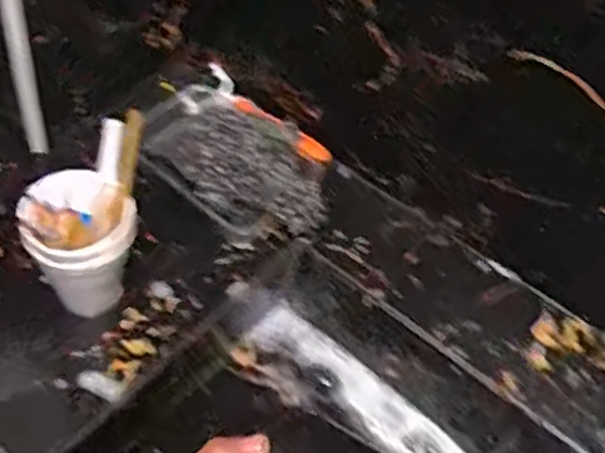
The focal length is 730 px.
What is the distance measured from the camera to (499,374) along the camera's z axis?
62.2 centimetres

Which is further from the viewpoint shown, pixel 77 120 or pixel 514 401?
pixel 77 120

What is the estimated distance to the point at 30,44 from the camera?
617 millimetres

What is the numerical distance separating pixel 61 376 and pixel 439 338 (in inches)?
12.17

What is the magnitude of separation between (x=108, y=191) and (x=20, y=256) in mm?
119

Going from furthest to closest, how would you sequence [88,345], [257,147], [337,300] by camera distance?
1. [337,300]
2. [257,147]
3. [88,345]

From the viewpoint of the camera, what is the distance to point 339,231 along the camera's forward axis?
2.198 feet

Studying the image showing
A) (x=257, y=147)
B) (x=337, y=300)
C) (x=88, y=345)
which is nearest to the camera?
(x=88, y=345)

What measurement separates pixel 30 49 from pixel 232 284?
27.6 centimetres

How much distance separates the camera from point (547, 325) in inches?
25.43

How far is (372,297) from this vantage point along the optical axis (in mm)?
633

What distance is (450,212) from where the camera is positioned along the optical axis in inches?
26.36

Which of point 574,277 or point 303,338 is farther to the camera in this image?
point 303,338

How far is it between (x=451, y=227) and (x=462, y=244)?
18 millimetres

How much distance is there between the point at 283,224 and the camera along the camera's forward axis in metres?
0.656

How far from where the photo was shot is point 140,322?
0.594 m

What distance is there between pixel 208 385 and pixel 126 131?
278 millimetres

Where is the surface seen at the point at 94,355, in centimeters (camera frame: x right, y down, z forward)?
(-16.3, 10.0, 57.1)

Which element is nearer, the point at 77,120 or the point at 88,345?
the point at 88,345

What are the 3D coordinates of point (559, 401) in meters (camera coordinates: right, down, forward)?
(0.198, 0.135, 0.608)

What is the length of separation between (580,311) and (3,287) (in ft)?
1.576

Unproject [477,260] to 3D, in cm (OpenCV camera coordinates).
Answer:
(15.4, 2.8, 67.0)

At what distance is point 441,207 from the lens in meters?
0.671
